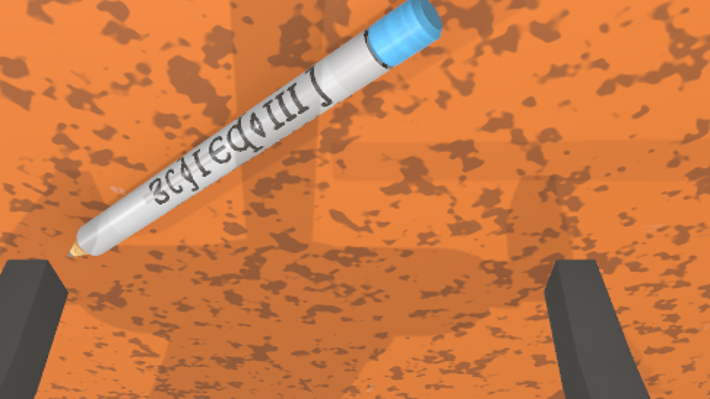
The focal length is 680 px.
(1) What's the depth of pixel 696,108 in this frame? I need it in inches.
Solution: 5.0 in.
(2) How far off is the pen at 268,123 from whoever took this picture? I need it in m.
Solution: 0.122 m.
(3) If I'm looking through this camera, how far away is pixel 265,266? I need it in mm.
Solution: 173 mm.
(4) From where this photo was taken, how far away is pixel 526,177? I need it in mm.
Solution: 143 mm.
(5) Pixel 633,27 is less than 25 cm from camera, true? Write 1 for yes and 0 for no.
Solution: 1
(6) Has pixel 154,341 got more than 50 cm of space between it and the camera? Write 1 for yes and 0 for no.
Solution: 0
